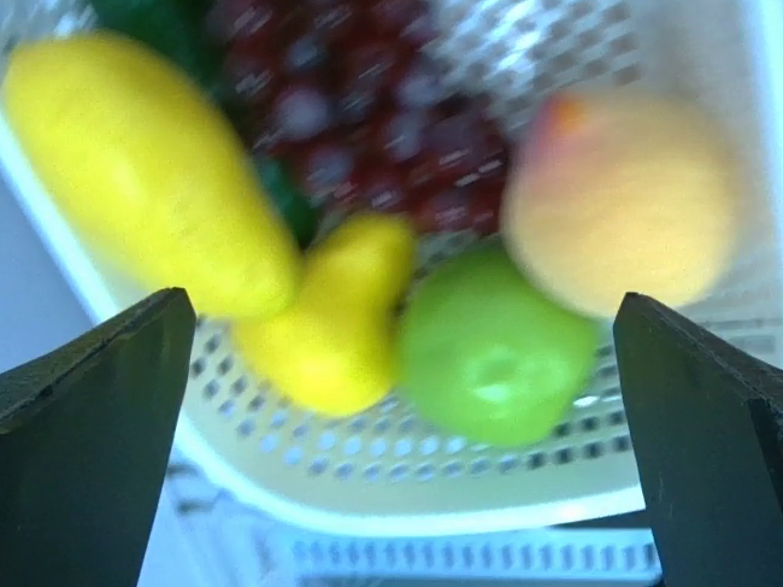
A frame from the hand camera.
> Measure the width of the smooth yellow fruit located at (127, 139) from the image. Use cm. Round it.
~6cm
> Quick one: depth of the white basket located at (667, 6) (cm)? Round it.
~27cm
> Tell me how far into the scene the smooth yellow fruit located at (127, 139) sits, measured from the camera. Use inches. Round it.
~9in
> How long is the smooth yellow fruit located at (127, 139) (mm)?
~107mm
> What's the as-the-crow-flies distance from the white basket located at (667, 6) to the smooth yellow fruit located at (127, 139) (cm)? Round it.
~18cm
